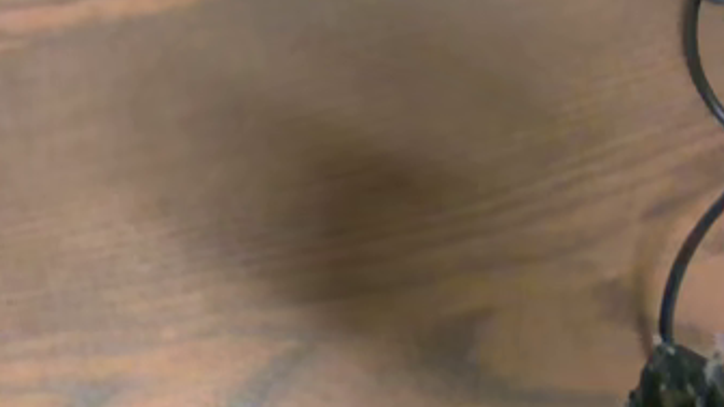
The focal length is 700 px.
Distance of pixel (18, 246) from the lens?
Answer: Measured from the camera, pixel (18, 246) is 30.4 cm away.
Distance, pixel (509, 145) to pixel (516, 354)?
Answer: Pixel (509, 145) and pixel (516, 354) sit about 9.5 cm from each other.
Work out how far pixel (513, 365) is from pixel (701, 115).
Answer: In the real scene, pixel (513, 365) and pixel (701, 115) are separated by 14.9 cm, point to point.
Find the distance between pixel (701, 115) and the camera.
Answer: The depth of pixel (701, 115) is 34.4 cm.
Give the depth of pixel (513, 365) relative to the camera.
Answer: In this image, the depth of pixel (513, 365) is roughly 30.0 cm.
